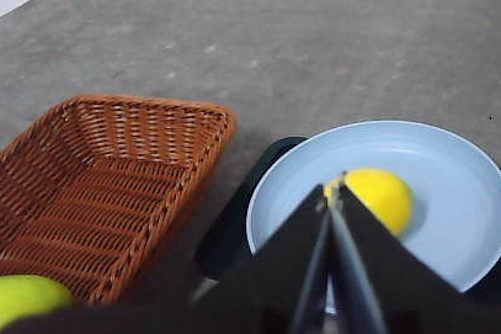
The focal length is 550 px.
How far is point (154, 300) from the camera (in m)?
0.410
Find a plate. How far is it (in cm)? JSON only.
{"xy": [457, 205], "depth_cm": 43.1}
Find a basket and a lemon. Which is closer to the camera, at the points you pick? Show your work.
Basket: pixel (97, 186), depth ≈ 51.1 cm
Lemon: pixel (382, 196), depth ≈ 39.0 cm
Depths: 39.0 < 51.1
Closer: lemon
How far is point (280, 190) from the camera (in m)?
0.458
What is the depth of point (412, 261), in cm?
9.3
